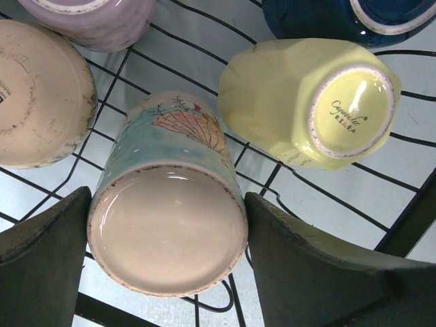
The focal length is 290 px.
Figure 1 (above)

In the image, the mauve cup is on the left.
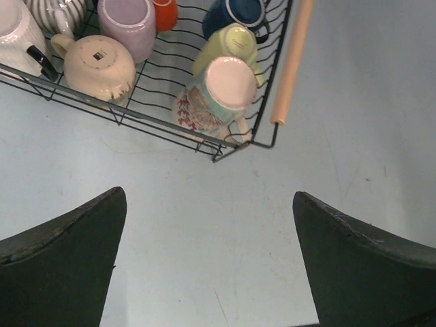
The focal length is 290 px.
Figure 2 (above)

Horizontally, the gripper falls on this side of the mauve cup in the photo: right
